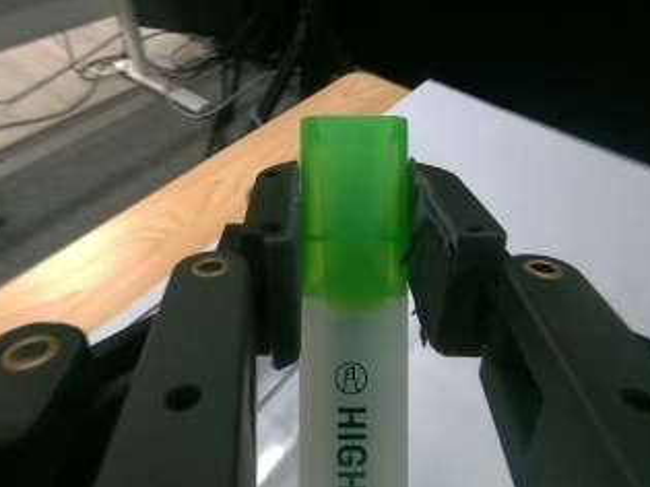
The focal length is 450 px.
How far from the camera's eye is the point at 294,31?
1.629 m

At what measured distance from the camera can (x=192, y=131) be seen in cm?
151.1

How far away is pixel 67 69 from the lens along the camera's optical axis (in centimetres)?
174.2

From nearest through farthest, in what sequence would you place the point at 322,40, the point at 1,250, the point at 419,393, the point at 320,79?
the point at 419,393 < the point at 1,250 < the point at 322,40 < the point at 320,79

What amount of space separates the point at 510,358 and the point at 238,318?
0.151 ft

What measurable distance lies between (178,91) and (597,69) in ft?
4.266

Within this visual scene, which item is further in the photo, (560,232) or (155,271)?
(560,232)

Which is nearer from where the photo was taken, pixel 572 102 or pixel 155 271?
pixel 155 271

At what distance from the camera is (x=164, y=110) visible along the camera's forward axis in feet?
5.186

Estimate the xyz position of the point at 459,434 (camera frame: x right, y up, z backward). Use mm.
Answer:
(75, -107, -250)

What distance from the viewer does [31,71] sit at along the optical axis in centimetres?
171.5

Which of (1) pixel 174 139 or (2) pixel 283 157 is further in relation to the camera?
(1) pixel 174 139

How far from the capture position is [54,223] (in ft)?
3.887

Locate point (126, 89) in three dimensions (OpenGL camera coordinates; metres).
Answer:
(-0.738, 0.573, -1.656)

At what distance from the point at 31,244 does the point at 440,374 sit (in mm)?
1190

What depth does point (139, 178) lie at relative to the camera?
4.361 feet

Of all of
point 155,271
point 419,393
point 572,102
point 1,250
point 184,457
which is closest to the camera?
point 184,457

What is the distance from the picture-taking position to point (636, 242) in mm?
361

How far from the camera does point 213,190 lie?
1.328ft

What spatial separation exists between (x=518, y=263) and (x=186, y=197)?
14.09 inches

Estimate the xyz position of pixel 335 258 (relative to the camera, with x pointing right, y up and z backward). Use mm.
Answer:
(2, -3, -90)

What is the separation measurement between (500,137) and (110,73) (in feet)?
5.658
